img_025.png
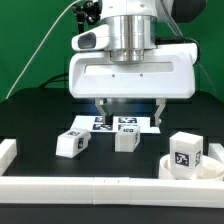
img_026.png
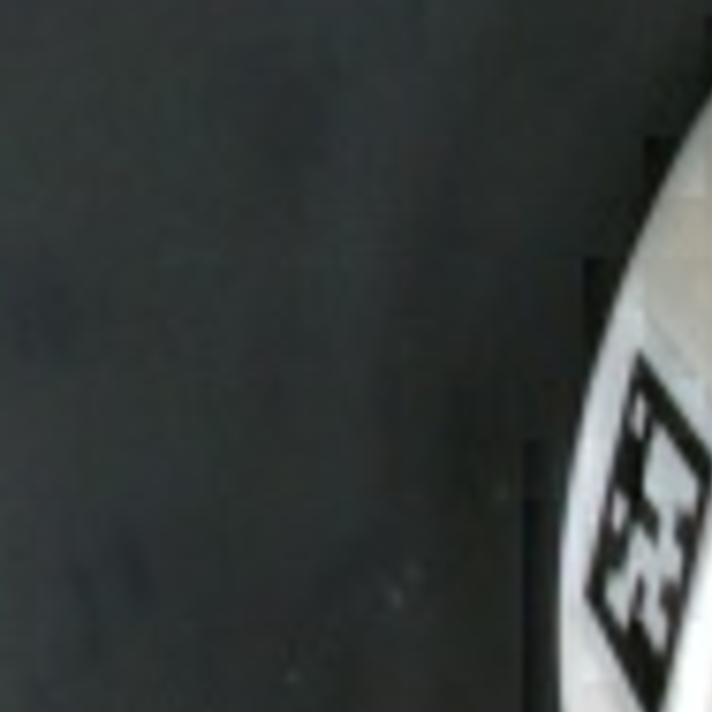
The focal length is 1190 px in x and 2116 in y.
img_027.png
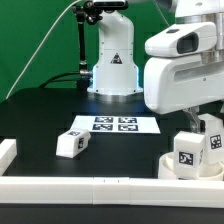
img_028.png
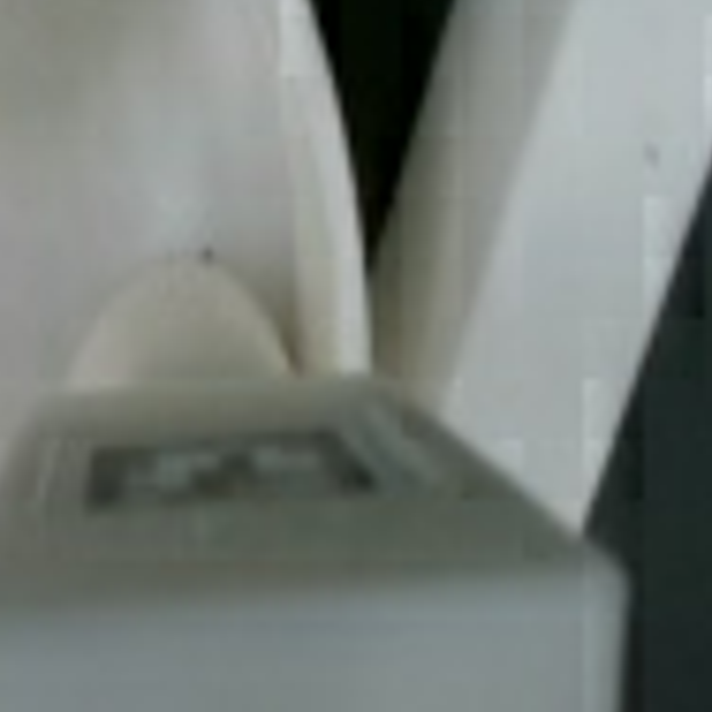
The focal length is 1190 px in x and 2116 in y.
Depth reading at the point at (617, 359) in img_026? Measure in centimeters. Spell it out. sixteen centimetres
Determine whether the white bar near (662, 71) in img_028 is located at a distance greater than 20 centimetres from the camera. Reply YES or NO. NO
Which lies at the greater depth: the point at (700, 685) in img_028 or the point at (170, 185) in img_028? the point at (700, 685) in img_028
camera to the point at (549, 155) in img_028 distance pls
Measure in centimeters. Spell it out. fourteen centimetres
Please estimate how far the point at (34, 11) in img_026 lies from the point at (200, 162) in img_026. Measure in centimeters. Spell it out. two centimetres
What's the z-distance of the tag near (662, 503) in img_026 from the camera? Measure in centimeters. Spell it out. fifteen centimetres
